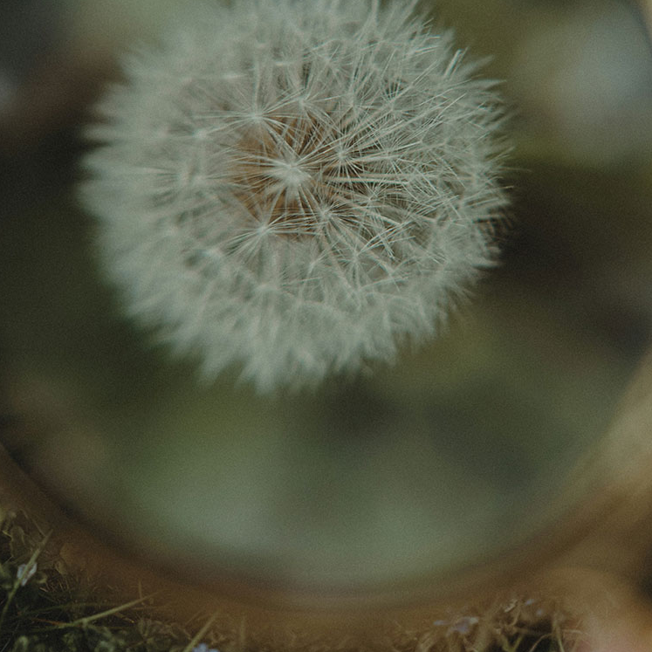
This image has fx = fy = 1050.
Give me the range from the camera to the surface at (434, 225). Give it in inches.
Answer:
4.3 inches or so.
In three-dimensional space, how far apart are the circular lens located at (305, 198) and the white dandelion seed located at (298, 178) in inches?
Answer:
Approximately 0.1 inches.
The surface at (434, 225) and the surface at (85, 314): distance in inches?
Answer:
roughly 1.4 inches
Less than 7 inches between the lens and the surface at (514, 140)?
Answer:
yes
For this image, determine the depth of the white dandelion seed. Give it in inches.
Answer:
4.3 inches or so.
Estimate depth: the circular lens. Give it in inches.
Answer:
Somewhere near 4.3 inches.
From where this photo was taken, how far away is the surface at (516, 153) in inches?
Answer:
It's roughly 4.0 inches from the lens.
Find the depth of the surface at (85, 314). Give it in inches.
Answer:
I'd say 4.0 inches.
